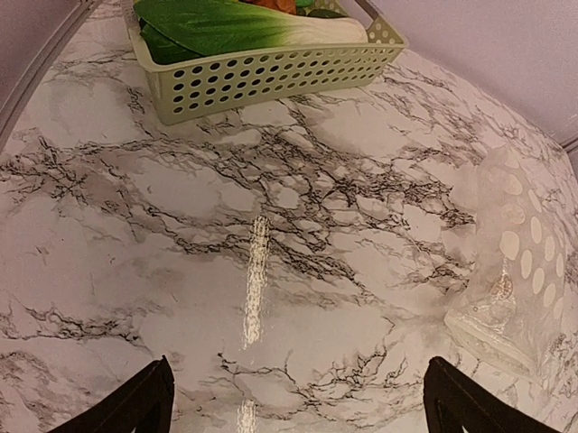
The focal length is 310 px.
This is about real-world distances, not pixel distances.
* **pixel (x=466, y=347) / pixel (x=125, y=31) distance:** 54cm.
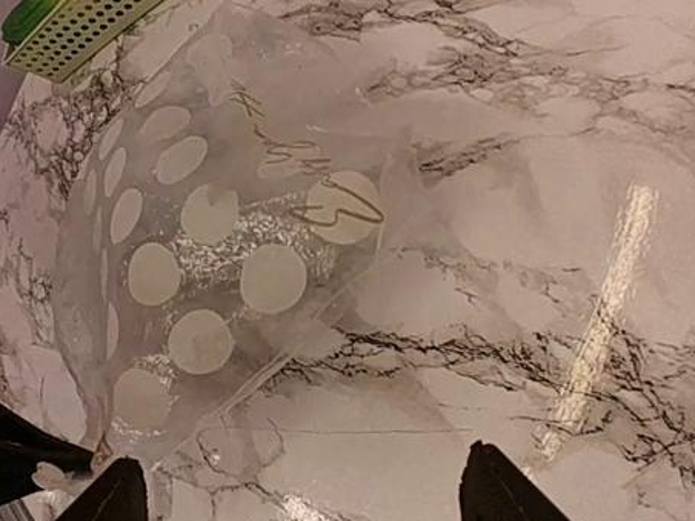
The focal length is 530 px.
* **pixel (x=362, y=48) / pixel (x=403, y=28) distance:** 3cm.
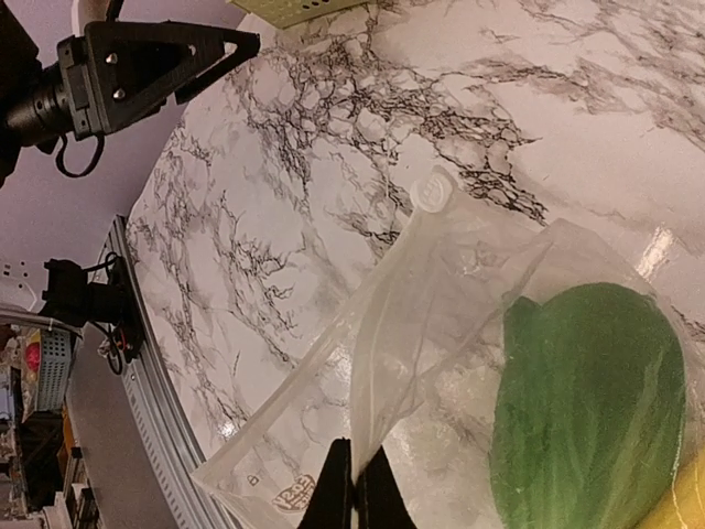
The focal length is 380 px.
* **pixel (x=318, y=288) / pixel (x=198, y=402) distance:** 21cm.
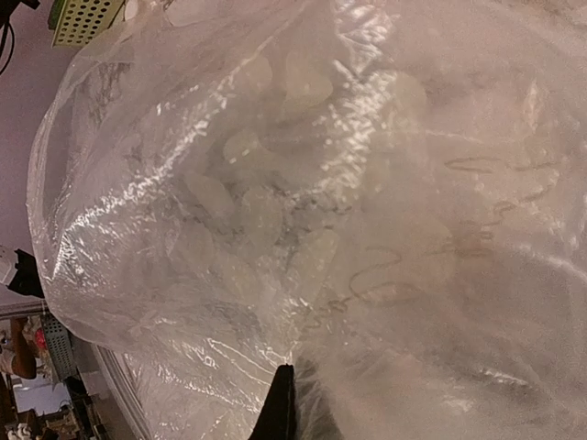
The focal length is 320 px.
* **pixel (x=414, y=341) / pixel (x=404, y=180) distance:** 6cm.
